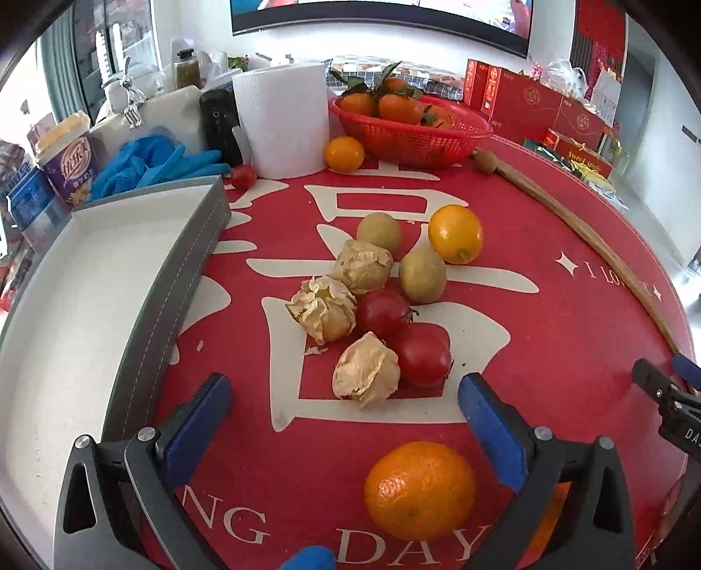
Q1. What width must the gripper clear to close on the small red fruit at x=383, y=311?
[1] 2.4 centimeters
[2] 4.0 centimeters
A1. 1

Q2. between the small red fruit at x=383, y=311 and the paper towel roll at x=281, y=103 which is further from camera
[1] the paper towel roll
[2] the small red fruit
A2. 1

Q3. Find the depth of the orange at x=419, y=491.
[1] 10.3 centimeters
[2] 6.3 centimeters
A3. 2

